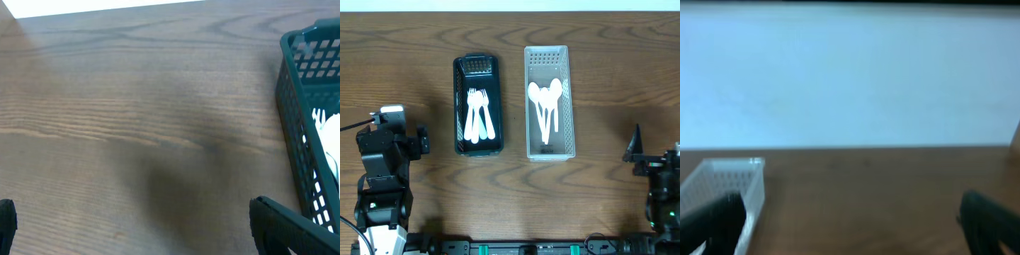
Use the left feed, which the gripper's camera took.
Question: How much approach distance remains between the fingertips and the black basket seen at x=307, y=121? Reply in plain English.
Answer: 11.8 centimetres or so.

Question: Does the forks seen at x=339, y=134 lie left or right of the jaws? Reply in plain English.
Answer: Right, as far as I can tell.

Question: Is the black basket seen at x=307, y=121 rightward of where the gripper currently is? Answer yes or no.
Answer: Yes

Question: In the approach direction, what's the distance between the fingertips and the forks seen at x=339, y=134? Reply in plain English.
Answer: Estimated 16.9 centimetres.

